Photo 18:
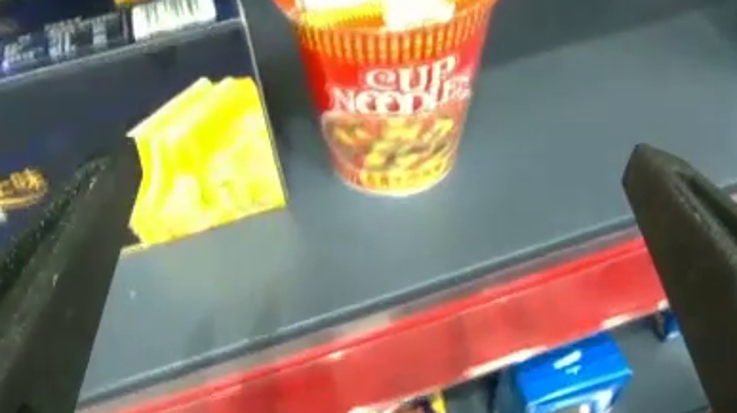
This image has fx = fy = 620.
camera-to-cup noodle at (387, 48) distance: 22.3 centimetres
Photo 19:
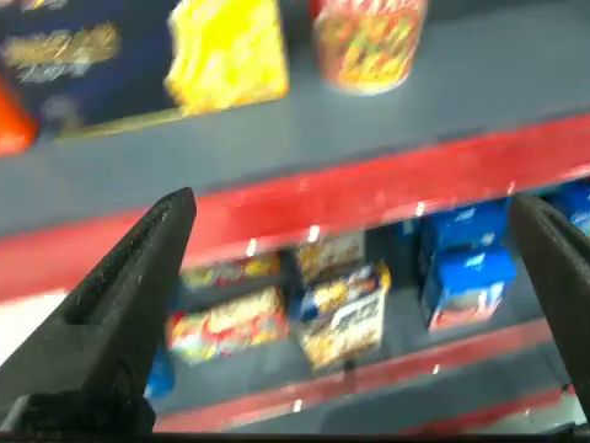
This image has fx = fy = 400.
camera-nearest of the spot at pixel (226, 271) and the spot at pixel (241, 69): The spot at pixel (241, 69)
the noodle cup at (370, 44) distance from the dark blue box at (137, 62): 14.0 centimetres
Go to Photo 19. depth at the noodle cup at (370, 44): 24.5 centimetres
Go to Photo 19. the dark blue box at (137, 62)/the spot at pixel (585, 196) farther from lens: The spot at pixel (585, 196)
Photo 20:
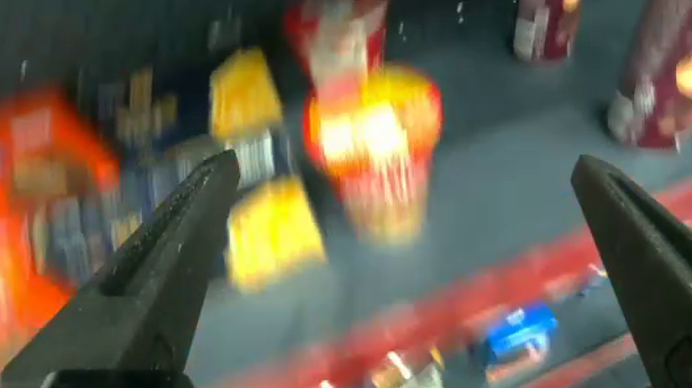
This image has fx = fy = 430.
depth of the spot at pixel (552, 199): 34.7 centimetres
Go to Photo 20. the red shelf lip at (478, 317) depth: 32.4 centimetres
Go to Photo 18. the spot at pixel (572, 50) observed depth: 37.1 centimetres
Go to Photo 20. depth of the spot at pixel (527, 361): 63.0 centimetres
